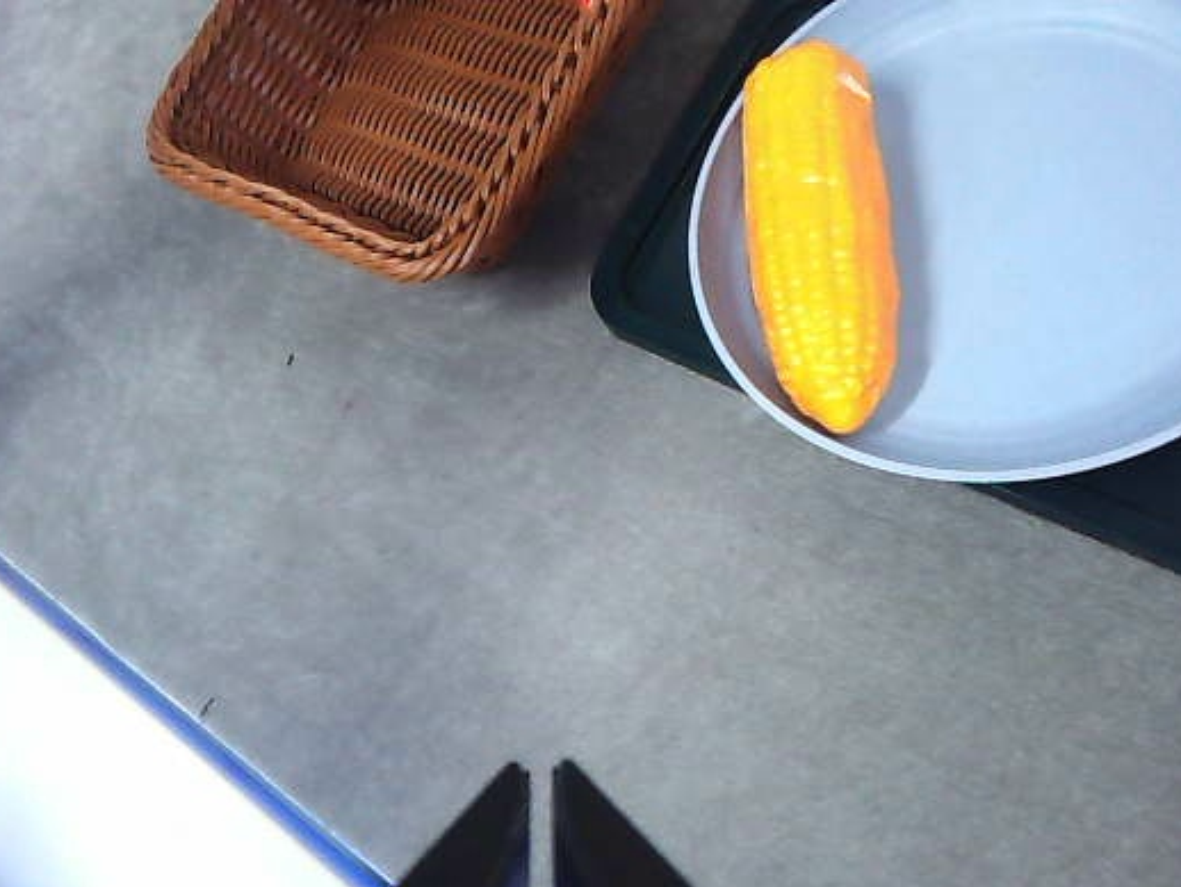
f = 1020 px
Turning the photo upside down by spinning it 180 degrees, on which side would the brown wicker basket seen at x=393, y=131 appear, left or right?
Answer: right
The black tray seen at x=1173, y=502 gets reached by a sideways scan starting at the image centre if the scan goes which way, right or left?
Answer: right
